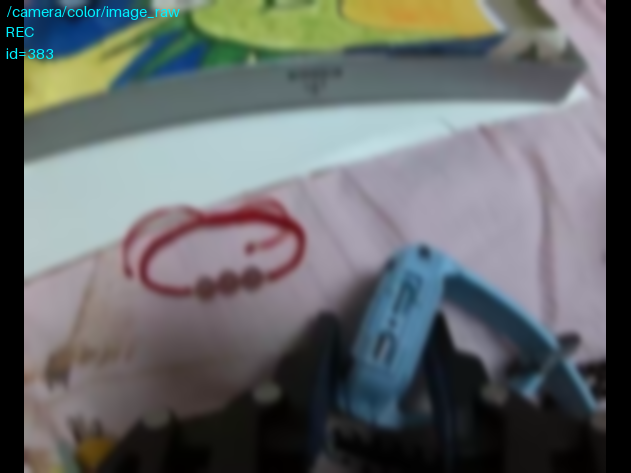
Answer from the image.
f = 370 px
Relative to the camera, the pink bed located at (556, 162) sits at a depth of 16cm.
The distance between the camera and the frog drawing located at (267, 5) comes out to 21cm.
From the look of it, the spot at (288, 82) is 15cm from the camera.
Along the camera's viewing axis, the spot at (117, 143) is 16cm out.
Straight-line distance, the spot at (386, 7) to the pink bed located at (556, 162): 16cm.
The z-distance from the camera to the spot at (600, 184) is 15cm.
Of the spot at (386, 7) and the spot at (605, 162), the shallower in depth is the spot at (605, 162).
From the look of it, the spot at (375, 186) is 15cm from the camera.
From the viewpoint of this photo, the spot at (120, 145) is 16cm away.
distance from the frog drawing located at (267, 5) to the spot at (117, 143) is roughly 14cm
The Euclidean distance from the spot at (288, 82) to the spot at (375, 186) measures 6cm.
